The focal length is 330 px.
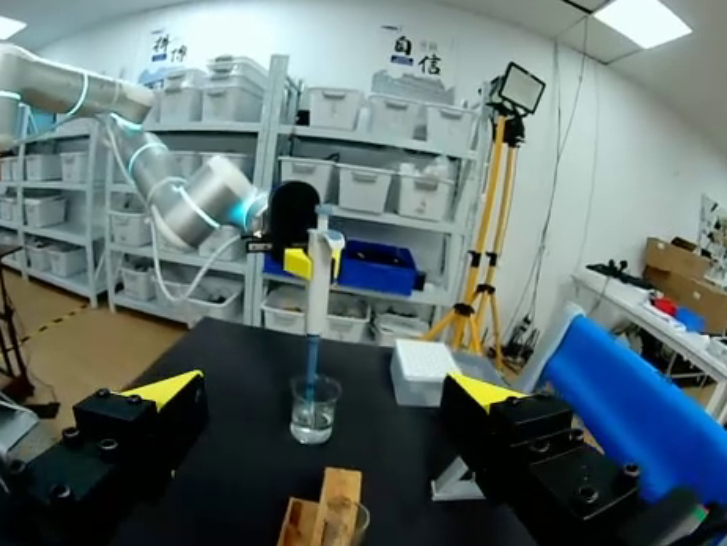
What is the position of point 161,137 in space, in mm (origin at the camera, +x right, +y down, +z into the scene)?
(-1510, -1028, 2022)

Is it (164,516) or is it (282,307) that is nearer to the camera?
(164,516)

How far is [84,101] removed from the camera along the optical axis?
1.328 ft

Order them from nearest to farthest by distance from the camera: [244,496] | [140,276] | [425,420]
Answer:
[244,496] < [425,420] < [140,276]

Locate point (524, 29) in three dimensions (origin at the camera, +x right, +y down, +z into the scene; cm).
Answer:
(137.3, -191.4, 189.8)

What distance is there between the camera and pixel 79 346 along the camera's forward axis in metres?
1.447

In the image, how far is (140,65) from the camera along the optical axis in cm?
194.1

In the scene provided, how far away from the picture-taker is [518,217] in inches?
89.75

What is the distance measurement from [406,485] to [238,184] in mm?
520

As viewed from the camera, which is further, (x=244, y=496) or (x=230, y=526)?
(x=244, y=496)

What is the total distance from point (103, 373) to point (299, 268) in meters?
1.737

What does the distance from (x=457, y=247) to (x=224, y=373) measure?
6.328 ft

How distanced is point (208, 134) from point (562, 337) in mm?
2415

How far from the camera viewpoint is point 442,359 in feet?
1.896

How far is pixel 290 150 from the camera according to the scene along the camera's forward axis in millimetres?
2034

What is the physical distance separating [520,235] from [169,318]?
2656 mm

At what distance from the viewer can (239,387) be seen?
19.84 inches

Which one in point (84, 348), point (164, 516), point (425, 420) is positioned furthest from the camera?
point (84, 348)

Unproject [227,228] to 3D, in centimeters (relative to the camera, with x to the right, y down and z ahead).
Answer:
(-79.9, -25.9, 182.9)

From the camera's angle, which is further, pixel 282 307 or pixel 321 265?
pixel 282 307

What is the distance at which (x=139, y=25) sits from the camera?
5.997 feet

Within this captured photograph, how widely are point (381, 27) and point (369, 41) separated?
16.1cm

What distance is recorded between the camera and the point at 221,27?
190.5cm
